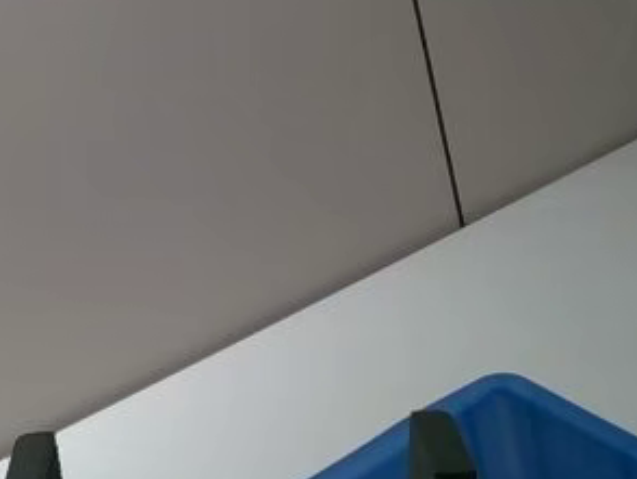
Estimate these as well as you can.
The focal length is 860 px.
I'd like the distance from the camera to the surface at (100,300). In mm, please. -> About 554 mm
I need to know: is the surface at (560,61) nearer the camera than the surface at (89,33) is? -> No
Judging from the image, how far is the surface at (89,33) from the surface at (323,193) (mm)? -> About 211 mm
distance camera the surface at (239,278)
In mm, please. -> About 609 mm
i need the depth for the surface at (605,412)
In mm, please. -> About 473 mm
